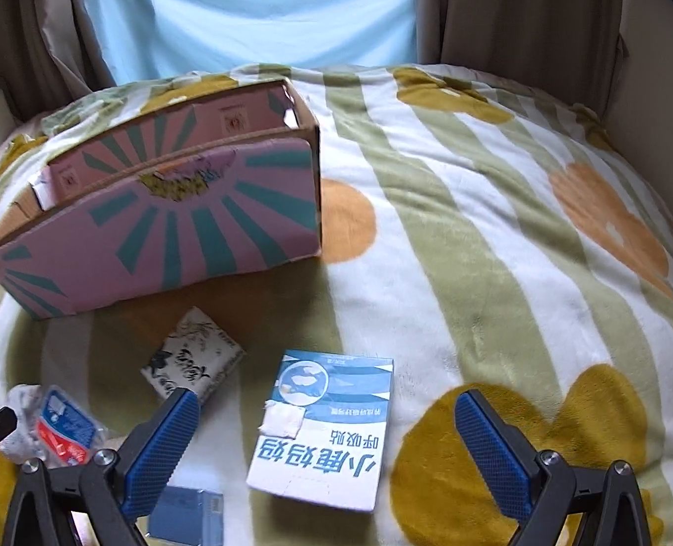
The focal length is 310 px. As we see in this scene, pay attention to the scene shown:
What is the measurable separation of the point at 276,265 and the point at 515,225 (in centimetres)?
23.7

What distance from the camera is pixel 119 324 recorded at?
0.198m

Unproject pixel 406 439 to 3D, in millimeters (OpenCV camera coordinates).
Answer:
(42, 94, 152)

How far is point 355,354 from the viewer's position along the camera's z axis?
0.187 meters

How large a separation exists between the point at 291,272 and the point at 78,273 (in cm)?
17.3

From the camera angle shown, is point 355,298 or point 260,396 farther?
point 355,298

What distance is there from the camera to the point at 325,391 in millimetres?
151

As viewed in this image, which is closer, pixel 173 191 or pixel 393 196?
pixel 173 191

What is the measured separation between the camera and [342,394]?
14.9cm

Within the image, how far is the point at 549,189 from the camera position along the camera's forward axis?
0.319 meters

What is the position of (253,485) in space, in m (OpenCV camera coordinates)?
(-0.040, 0.102, 0.117)

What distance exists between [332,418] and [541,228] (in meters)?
0.279

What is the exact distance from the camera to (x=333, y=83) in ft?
1.813

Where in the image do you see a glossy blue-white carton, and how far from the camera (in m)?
[325, 426], 0.137 m

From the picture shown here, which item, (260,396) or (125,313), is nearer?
(260,396)

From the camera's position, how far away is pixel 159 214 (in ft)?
0.543

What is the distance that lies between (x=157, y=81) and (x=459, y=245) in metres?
0.807

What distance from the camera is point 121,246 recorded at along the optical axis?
0.172 m
